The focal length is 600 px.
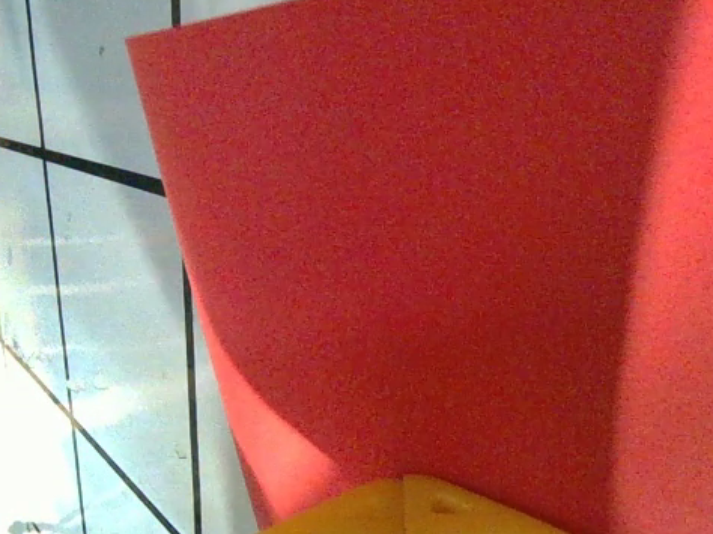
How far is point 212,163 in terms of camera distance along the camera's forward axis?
10.7 centimetres

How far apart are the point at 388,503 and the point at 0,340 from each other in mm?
292

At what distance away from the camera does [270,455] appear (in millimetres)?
114

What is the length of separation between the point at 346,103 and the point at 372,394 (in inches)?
1.68

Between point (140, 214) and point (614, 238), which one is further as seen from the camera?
point (140, 214)

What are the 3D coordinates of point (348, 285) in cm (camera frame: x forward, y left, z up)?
(8.9, 0.1, -0.3)

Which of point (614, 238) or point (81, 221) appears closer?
point (614, 238)

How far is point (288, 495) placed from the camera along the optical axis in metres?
0.113

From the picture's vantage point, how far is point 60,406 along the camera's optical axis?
24.2cm

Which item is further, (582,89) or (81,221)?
(81,221)

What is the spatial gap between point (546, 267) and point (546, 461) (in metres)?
0.025

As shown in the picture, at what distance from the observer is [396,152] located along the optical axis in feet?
0.255

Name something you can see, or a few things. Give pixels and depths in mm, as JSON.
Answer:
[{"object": "paper", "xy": [480, 224], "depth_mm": 71}]

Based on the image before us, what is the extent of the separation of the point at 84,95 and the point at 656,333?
0.536 feet

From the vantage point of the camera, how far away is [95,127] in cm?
16.9

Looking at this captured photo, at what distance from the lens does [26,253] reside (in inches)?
9.57

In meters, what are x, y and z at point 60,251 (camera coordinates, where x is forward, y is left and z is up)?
(0.210, 0.102, 0.005)

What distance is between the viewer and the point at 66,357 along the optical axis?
0.734 feet
